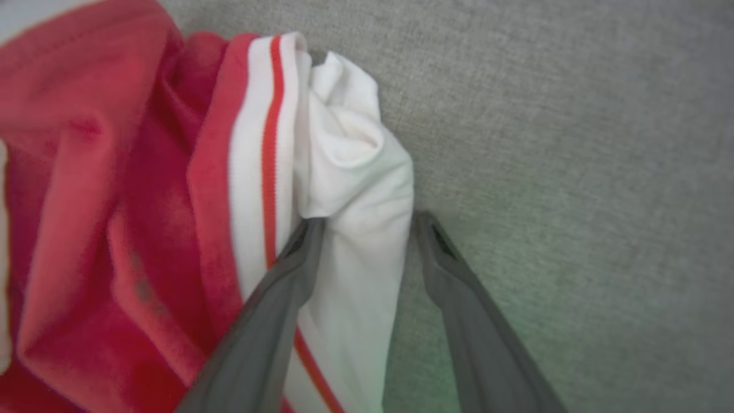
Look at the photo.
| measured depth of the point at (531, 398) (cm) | 5.2 |
